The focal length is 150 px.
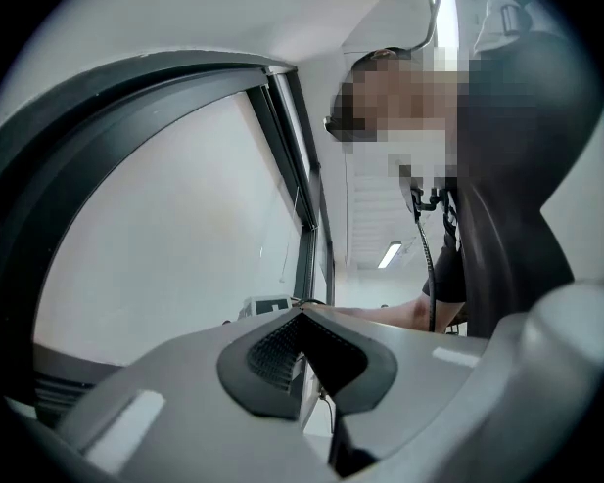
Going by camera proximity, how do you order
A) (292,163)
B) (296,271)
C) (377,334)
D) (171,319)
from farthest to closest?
(296,271)
(292,163)
(171,319)
(377,334)

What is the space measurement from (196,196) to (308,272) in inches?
27.67

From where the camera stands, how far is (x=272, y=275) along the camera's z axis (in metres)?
0.572

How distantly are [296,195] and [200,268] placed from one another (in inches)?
24.12

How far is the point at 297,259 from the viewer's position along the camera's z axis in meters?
0.885

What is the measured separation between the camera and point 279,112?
1.420ft

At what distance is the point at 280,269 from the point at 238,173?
0.425 m

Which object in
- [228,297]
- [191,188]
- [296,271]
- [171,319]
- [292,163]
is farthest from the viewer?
[296,271]

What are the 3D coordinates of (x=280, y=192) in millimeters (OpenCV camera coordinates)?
(-102, -235, 676)

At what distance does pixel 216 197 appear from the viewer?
308 millimetres

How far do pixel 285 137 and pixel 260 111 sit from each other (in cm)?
13.7

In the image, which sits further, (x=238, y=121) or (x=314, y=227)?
(x=314, y=227)

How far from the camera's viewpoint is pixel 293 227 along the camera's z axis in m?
0.839

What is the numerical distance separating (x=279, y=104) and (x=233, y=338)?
2.095ft

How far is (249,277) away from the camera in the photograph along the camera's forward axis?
1.388 ft

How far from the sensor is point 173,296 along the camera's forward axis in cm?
19.5

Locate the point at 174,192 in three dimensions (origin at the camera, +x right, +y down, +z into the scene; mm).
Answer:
(-224, -87, 205)

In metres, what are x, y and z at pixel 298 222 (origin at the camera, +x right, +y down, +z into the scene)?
(-0.025, -0.122, 0.930)

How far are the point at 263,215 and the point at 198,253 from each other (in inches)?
11.87

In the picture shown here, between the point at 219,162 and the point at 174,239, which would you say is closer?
the point at 174,239

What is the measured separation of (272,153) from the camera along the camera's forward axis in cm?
57.4

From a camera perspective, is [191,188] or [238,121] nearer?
[191,188]

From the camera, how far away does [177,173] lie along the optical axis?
20.6 cm
